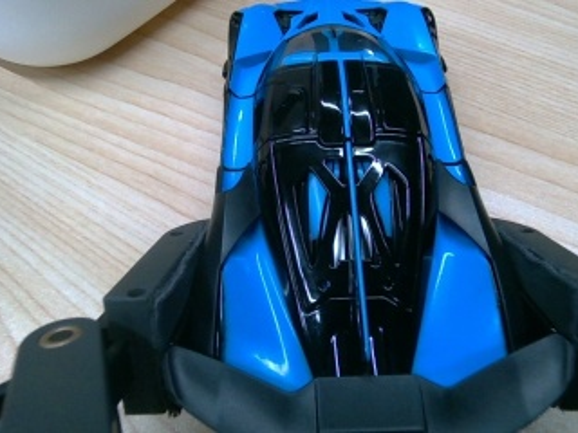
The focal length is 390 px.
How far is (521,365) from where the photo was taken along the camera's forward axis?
5.7 centimetres

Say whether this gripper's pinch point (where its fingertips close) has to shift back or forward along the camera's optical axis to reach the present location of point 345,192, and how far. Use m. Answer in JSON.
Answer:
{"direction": "back", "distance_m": 0.035}

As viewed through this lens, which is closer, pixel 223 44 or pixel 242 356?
pixel 242 356

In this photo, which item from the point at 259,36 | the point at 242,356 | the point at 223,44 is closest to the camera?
the point at 242,356

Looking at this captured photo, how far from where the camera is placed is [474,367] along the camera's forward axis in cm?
6.3

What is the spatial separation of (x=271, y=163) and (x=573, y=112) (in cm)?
12.0

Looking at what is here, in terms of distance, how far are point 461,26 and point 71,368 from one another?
0.178m

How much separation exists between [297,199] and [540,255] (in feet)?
0.153

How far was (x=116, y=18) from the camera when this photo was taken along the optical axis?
0.143 m

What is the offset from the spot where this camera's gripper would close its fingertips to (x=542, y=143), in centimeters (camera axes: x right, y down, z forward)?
(7.1, -3.1, 1.6)

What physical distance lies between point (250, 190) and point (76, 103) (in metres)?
0.102

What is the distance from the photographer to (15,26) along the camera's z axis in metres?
0.133

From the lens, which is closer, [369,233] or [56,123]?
[369,233]

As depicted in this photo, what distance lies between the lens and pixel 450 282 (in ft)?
0.231

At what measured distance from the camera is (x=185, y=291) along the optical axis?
7.2 cm

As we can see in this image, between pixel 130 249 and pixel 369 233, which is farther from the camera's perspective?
pixel 130 249

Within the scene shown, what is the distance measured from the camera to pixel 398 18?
0.349 ft

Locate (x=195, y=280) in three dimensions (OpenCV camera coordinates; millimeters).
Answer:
(-18, 12, 76)

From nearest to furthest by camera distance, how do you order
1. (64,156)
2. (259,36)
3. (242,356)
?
(242,356) < (259,36) < (64,156)

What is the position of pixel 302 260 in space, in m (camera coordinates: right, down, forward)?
(0.003, 0.008, 0.073)

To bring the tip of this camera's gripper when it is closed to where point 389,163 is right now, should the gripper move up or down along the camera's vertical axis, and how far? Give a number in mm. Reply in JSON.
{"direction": "up", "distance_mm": 17}

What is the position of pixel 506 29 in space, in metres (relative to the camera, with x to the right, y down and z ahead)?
(0.090, -0.078, 0.157)

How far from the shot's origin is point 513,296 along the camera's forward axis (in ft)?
0.228

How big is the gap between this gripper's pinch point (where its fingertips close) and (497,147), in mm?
65

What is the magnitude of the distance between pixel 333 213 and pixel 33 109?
0.427ft

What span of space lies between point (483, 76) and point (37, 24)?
0.515ft

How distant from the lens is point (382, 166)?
7.9 cm
